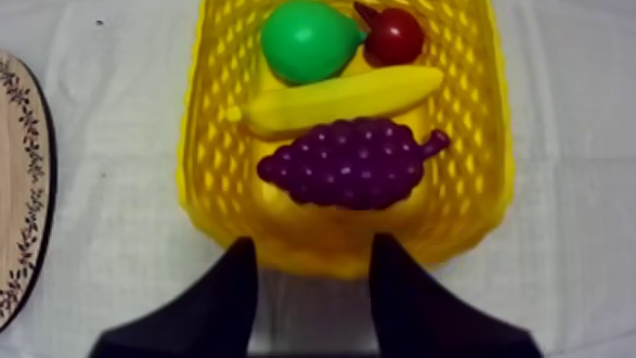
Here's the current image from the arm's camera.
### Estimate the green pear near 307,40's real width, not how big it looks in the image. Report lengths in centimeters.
roughly 6.8 cm

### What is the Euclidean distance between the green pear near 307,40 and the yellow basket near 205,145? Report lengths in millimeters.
roughly 106 mm

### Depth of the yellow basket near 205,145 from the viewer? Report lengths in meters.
roughly 0.235 m

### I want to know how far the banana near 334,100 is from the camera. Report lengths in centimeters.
roughly 29.5 cm

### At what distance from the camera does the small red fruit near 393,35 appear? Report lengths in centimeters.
roughly 30.6 cm

